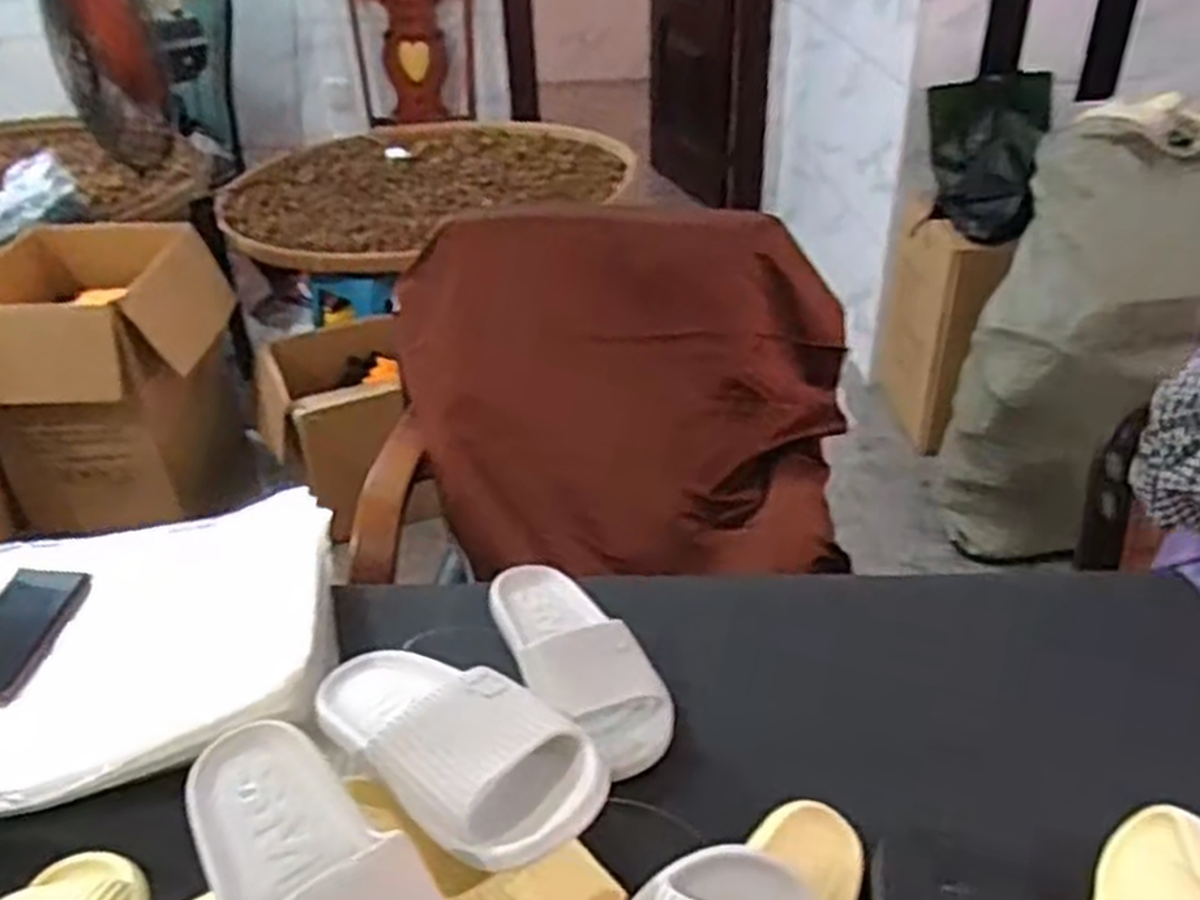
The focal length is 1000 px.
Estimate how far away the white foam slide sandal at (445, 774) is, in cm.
67.1
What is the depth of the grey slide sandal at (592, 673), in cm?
87.3
